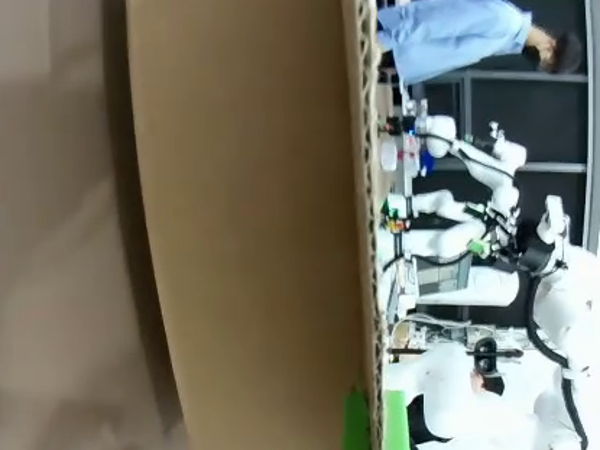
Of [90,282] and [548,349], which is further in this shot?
[548,349]

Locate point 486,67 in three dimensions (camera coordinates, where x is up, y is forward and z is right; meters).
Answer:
(1.485, 4.478, 1.674)

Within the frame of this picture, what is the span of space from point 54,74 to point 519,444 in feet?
4.33

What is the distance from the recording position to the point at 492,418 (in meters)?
1.18

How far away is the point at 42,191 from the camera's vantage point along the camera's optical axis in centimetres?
22.9

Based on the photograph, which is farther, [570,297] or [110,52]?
[570,297]

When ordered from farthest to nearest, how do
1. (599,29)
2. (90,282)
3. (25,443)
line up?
1. (599,29)
2. (90,282)
3. (25,443)

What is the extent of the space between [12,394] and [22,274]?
0.175 ft

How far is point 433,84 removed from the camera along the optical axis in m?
4.66

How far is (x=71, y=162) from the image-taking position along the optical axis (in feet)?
0.82

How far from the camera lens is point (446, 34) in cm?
220.4

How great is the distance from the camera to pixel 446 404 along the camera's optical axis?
44.28 inches

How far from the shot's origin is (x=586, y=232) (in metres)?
4.65

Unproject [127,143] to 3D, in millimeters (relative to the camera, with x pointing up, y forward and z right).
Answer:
(49, 300, -102)

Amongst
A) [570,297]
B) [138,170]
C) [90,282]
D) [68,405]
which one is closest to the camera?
[68,405]

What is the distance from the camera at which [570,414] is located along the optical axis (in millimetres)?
1029

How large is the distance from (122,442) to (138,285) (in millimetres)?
94

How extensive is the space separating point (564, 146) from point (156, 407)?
498.2 cm

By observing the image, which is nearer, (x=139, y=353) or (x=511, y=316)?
(x=139, y=353)

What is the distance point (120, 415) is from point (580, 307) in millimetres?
869

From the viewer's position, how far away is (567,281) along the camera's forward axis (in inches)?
34.87

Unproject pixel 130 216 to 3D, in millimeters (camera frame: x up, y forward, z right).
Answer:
(7, 304, -101)

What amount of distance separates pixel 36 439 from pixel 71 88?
6.76 inches
